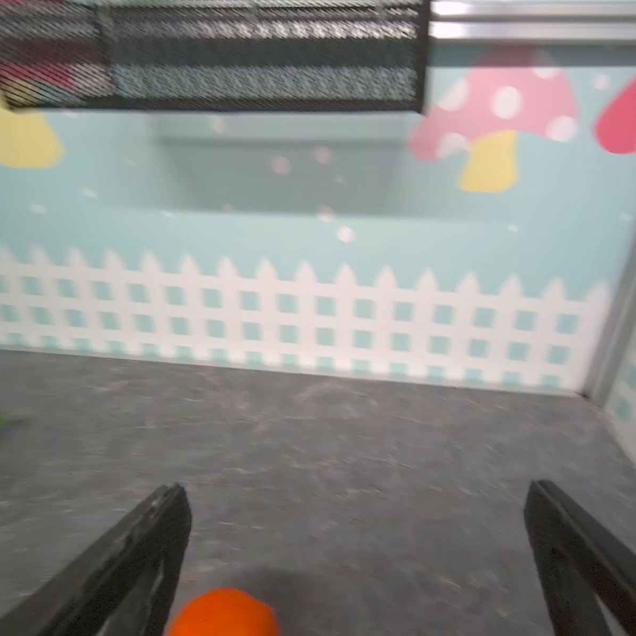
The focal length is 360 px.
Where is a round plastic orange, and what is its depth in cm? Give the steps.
Position in the image: (226, 612)
Opposite edges: (181, 612), (272, 612)
Size in the image = 272 - 181 = 91 px
Physical size ≈ 5.7 cm
Distance = focal length · physical size / size in the image = 360 · 5.7 / 91 = 22.5 cm
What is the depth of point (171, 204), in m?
0.508
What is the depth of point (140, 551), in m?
0.072
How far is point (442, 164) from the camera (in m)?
0.458
